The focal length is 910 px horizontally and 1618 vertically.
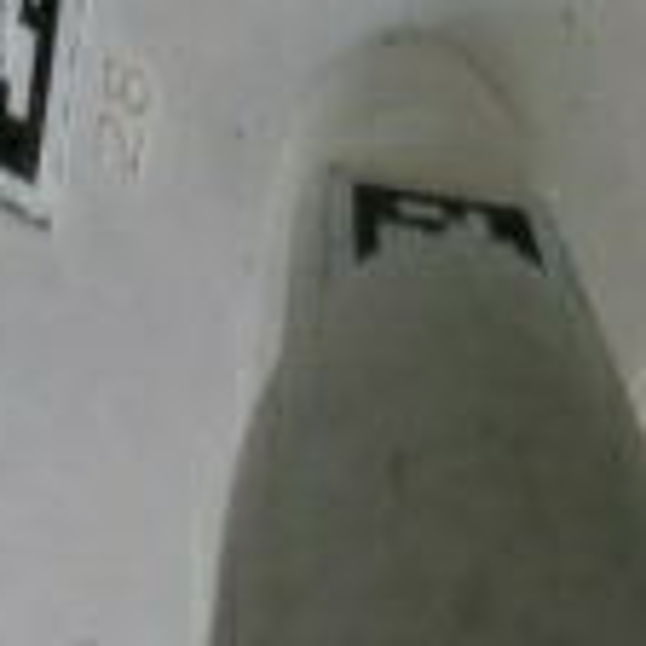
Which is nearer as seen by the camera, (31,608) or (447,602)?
(447,602)

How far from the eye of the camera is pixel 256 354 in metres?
0.14

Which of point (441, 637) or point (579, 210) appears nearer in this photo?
point (441, 637)

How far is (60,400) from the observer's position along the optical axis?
0.468 feet

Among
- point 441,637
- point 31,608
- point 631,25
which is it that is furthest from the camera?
point 31,608

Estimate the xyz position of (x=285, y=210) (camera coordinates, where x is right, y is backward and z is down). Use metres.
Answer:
(-0.005, -0.129, -0.009)

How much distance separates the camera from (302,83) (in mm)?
132

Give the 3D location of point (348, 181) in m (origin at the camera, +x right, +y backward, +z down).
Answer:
(0.003, -0.102, -0.009)

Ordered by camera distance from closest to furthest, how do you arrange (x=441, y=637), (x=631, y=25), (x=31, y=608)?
(x=441, y=637) < (x=631, y=25) < (x=31, y=608)

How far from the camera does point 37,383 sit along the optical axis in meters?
0.14

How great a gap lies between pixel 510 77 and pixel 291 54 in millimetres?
32

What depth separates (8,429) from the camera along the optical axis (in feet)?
0.47

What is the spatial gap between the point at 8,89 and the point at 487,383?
91mm

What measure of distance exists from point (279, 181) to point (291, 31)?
0.040 ft

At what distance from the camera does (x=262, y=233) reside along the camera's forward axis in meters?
0.14

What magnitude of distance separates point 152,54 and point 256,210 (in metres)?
0.02

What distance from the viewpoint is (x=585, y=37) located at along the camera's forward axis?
0.425 ft

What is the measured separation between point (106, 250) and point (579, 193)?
7.0 centimetres

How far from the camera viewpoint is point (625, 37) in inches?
5.09

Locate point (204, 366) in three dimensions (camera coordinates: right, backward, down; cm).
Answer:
(-1.8, -14.1, 0.4)

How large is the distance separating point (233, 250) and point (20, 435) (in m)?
0.04

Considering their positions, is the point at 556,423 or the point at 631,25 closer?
the point at 556,423

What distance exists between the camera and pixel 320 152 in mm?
123
